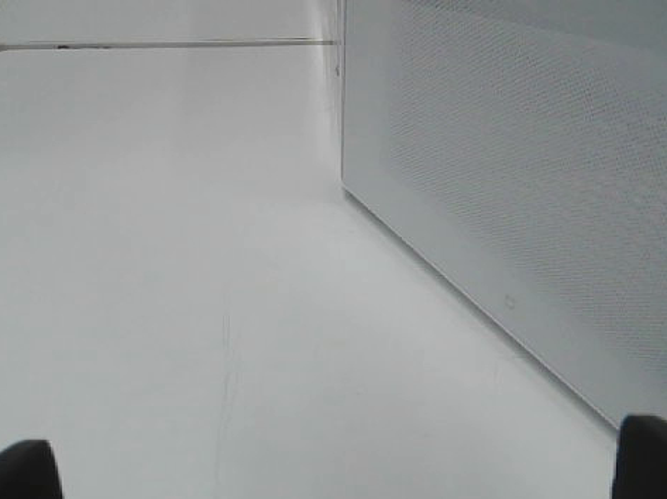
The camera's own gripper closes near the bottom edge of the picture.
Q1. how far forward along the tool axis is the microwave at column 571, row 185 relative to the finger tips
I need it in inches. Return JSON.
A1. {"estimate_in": 10.1}

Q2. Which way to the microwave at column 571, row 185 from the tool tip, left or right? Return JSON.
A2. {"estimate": "right"}

